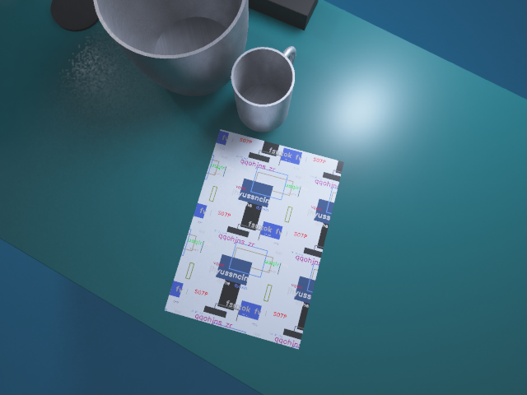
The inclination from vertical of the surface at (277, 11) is 0°.
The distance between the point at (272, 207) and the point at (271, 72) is 8.3 inches.
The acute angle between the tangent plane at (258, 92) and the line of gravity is 90°.
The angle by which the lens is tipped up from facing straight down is 7°.
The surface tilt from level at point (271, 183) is 0°.
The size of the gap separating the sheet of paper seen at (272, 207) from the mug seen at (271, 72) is 0.5 inches.
